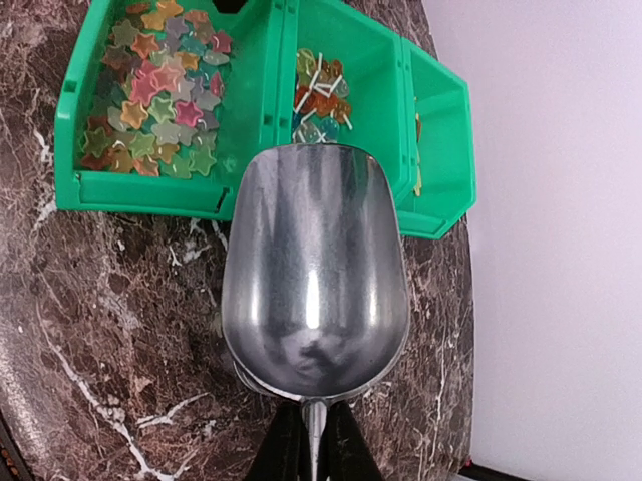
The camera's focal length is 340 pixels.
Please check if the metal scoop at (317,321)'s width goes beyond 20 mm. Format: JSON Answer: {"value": true}
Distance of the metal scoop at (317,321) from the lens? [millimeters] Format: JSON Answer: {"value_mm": 99}
